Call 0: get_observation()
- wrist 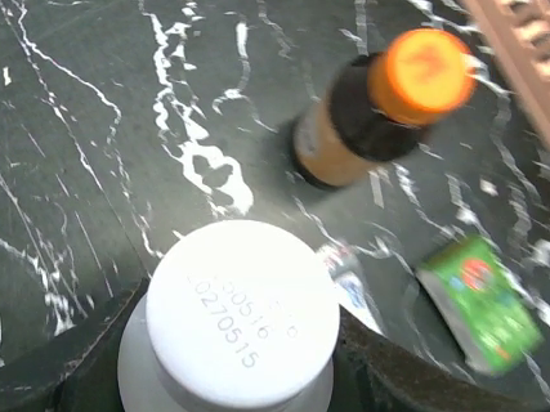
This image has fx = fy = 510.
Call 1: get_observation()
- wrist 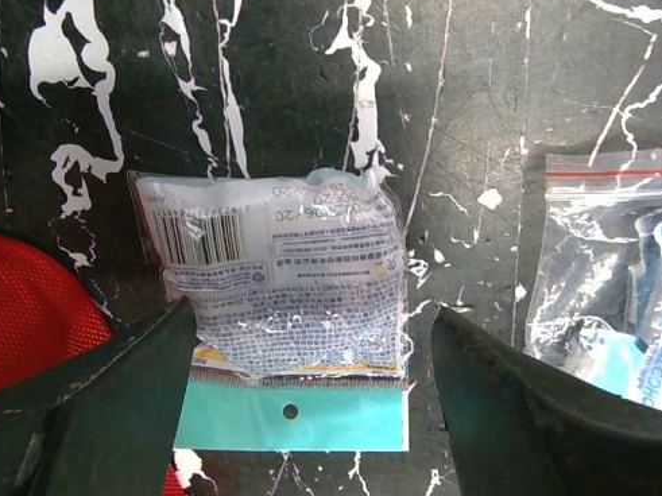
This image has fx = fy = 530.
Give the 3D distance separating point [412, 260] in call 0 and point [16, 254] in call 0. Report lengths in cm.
It comes to 19.5 centimetres.
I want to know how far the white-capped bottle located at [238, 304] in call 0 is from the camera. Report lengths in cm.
The depth is 7.7 centimetres.
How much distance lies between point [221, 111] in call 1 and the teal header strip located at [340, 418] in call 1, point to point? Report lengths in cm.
Just about 10.4 centimetres.
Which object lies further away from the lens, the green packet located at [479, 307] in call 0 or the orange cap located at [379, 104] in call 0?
The more distant is the green packet.
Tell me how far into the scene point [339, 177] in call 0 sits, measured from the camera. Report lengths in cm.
Roughly 24.0 centimetres.
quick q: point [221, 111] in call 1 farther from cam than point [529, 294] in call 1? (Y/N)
N
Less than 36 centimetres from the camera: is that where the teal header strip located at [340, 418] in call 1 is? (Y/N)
Y
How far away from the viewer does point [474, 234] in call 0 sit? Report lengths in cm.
Depth: 27.8 centimetres.
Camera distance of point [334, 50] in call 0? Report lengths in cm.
Around 27.6 centimetres.
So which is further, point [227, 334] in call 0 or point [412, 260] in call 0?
Point [412, 260] in call 0 is farther.
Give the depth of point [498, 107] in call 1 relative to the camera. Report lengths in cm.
Looks like 14.1 centimetres.
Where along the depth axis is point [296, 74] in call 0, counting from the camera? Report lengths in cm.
Somewhere near 26.9 centimetres.
